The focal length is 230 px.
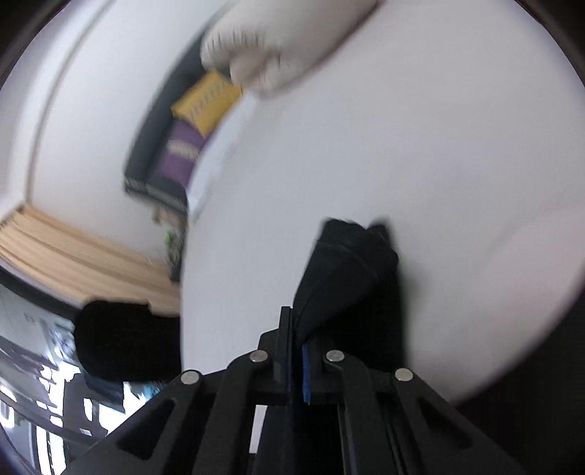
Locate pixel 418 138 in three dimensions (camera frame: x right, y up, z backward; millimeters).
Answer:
(140, 128, -205)

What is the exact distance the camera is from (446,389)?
4.39 inches

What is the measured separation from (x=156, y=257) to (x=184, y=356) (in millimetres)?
1748

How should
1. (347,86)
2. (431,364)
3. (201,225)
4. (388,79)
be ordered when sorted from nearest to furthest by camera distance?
(431,364)
(388,79)
(347,86)
(201,225)

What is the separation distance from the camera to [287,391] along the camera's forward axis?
0.070 m

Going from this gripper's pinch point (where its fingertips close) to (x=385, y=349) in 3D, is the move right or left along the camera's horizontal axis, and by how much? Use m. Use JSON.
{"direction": "right", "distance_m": 0.069}

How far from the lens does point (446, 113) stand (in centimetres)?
17.8

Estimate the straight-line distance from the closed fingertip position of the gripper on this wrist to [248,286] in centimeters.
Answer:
28.0

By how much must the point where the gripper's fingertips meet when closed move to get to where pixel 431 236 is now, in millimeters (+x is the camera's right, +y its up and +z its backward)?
(115, 50, -38)

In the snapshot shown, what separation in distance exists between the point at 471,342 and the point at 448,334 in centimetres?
2.1

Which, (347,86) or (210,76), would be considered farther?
(210,76)

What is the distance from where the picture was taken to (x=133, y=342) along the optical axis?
109.2 centimetres

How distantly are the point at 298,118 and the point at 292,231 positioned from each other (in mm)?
351

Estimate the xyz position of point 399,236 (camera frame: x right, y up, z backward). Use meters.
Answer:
(0.097, 0.014, -0.194)

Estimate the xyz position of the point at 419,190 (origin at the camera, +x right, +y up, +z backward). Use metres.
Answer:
(0.121, 0.060, -0.190)

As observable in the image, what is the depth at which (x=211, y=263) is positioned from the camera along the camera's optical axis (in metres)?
0.622

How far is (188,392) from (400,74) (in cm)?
43.9

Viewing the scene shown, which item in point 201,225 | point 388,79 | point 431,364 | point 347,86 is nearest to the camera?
point 431,364

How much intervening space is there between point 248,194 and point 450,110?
0.500 m

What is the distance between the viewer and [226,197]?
0.750 meters

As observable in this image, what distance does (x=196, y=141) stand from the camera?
1313 millimetres

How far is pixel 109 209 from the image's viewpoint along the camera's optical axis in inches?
62.89

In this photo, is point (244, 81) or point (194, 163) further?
point (194, 163)

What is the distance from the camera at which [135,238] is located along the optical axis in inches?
72.63

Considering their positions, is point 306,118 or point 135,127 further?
point 135,127

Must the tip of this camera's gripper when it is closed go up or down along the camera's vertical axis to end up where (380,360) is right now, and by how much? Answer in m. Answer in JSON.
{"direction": "down", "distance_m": 0.045}

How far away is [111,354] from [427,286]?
1605mm
